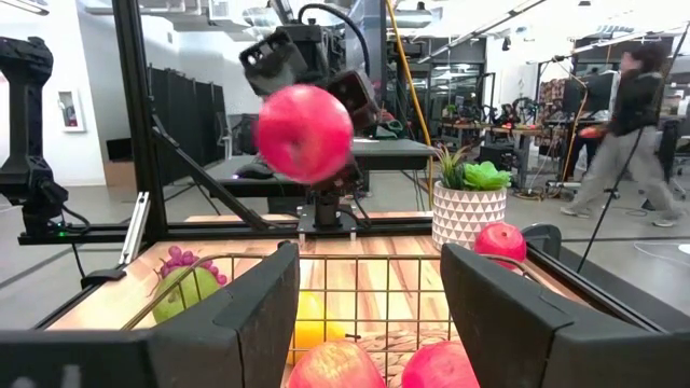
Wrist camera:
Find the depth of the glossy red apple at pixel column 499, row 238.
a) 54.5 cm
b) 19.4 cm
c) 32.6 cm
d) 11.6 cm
a

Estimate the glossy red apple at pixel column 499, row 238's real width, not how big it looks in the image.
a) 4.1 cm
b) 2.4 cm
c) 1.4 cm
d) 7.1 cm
d

